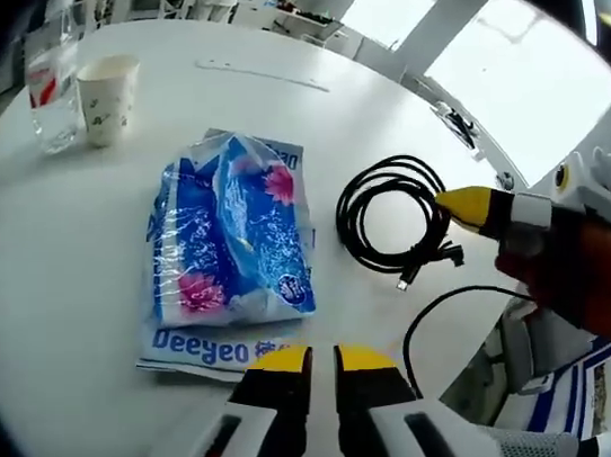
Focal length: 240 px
**Question:** Find which of the thin black lead @ <431, 304> and the blue tissue pack @ <232, 238> lies farther from the camera.
**Answer:** thin black lead

**Question:** Tell me which of pixel <444, 88> and pixel <221, 322> is more distant from the lens.
**Answer:** pixel <444, 88>

**Question:** How far does pixel <238, 126> lie from the point of view of this shot (centimeters)? Digits only.
**Answer:** 26.3

**Question:** What's the z-distance of pixel <312, 178> from the camera (centimeters)? Digits only.
**Answer:** 26.1

**Question:** So how far away from us is pixel <409, 401> in this picture (centimeters)? Digits only.
**Answer:** 5.2

**Question:** Compute the depth difference, pixel <459, 91> minus pixel <383, 195>. Measure in centimeters. Digits only.
**Answer:** 153.1

